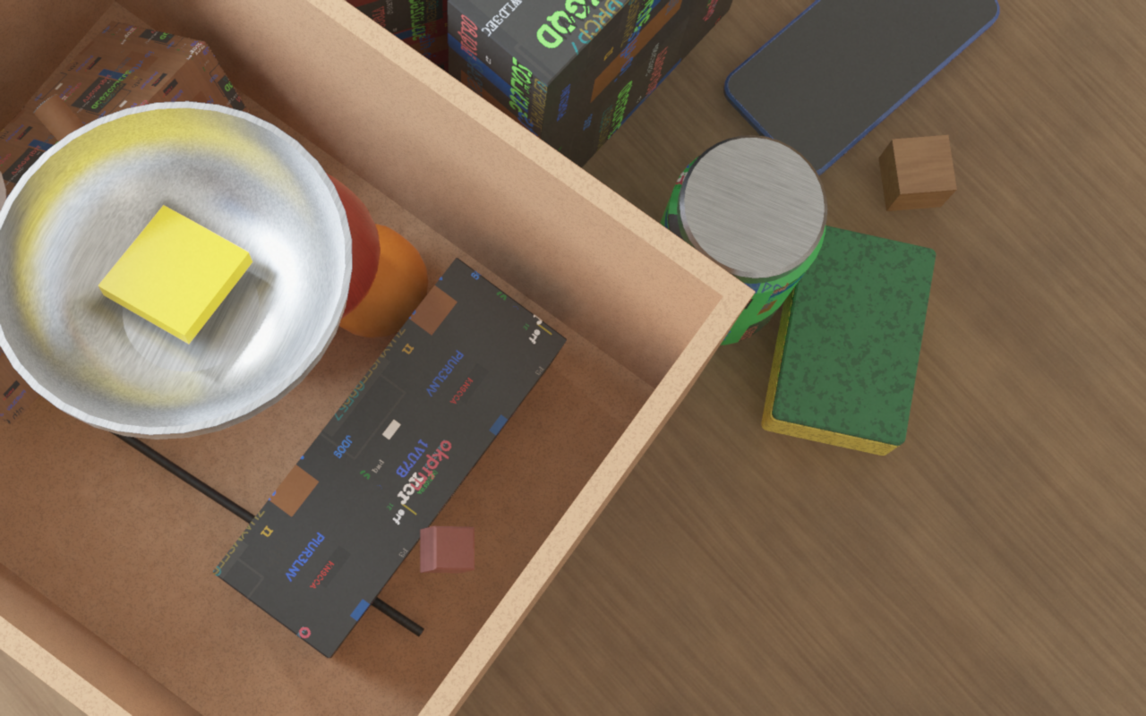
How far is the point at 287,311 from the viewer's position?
78.7 cm

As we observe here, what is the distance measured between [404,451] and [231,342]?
0.109m

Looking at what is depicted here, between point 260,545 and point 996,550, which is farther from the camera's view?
point 996,550

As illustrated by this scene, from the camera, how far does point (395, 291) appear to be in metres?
0.886

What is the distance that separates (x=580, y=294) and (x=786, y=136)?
0.179 meters

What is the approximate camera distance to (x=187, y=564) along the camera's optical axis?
90.4cm

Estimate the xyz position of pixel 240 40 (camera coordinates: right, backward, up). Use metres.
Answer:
(-0.168, -0.871, 0.161)

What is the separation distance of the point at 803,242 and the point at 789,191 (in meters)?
0.026

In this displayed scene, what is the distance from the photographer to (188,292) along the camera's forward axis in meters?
0.772

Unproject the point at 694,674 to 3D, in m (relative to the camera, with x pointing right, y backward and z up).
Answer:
(0.064, -0.912, -0.168)

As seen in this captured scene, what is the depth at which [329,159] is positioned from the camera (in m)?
0.957

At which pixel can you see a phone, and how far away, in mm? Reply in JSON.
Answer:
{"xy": [850, 69], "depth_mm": 983}

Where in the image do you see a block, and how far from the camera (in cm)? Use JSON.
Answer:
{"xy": [447, 549], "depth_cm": 82.1}

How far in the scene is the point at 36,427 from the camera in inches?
36.00

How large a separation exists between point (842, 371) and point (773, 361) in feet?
0.160

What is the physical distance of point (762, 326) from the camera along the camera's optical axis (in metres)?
0.937

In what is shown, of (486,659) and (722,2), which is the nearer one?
(486,659)

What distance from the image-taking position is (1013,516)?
0.941 m

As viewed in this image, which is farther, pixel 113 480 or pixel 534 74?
pixel 113 480
